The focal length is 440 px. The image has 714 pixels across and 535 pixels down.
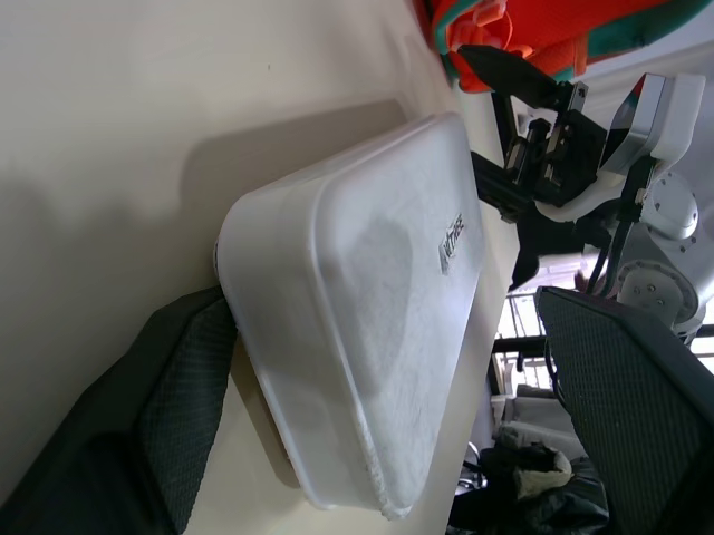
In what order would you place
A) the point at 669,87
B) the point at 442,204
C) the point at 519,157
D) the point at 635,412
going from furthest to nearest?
1. the point at 519,157
2. the point at 669,87
3. the point at 442,204
4. the point at 635,412

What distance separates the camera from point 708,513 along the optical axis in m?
0.06

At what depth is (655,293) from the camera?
29.9cm

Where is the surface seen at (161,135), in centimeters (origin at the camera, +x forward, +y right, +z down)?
(8.9, -4.0, -2.7)

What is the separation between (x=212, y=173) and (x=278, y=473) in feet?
0.24

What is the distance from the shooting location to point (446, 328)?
147 mm

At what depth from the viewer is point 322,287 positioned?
0.249ft

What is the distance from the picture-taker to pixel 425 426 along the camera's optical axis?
113 millimetres

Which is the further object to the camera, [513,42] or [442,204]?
[513,42]

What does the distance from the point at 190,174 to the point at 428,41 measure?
0.28 m

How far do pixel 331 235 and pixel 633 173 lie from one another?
0.20 meters

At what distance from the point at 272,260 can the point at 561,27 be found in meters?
0.41

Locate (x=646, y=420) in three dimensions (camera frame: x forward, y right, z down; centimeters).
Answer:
(6.5, 4.3, 2.3)

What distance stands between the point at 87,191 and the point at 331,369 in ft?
0.17

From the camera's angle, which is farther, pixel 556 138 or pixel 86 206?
pixel 556 138

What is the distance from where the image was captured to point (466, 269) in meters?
0.18

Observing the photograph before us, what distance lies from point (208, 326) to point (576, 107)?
0.27m

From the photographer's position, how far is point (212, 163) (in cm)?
10.1

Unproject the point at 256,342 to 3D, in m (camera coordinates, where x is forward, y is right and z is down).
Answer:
(0.087, -0.020, 0.014)

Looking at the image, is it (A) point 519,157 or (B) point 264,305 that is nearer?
(B) point 264,305

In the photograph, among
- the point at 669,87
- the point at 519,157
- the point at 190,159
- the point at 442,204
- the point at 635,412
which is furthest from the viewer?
the point at 519,157

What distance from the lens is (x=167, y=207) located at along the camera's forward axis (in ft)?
0.29

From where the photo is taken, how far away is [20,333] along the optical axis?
0.07 metres
